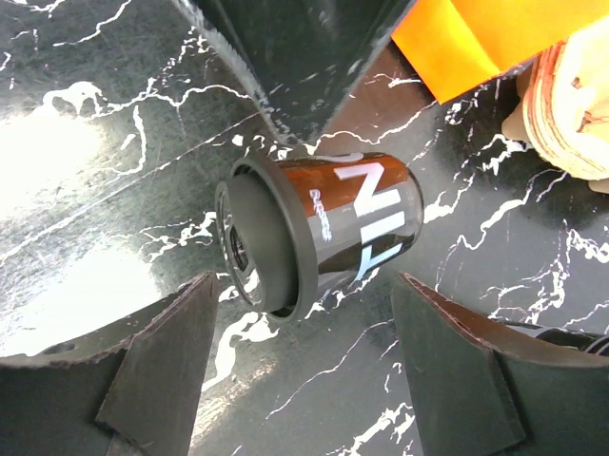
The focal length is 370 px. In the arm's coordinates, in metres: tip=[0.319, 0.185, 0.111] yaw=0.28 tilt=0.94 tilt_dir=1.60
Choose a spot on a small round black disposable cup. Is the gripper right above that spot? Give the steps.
Small round black disposable cup: at (309, 223)
Going straight down, the gripper lands at: (291, 276)
Offset right in the picture ≈ 0.007 m
Offset up in the picture ≈ 0.024 m
Picture right, in the arm's axes = (cos(yaw), sin(yaw)) = (cos(0.28), sin(0.28)) = (0.961, 0.276)
Picture up, in the arm's axes = (-sin(yaw), cos(yaw)) = (-0.276, 0.961)
Move = offset right × picture right + offset up × picture up = 0.007 × (0.961, 0.276) + 0.024 × (-0.276, 0.961) = (0.000, 0.025) m
Target = tip + move = (0.319, 0.185) + (0.000, 0.025) = (0.319, 0.210) m
Distance to move = √(0.000² + 0.025²) = 0.025 m
Lined up (within 0.02 m)? 0.025 ≥ 0.02, so no
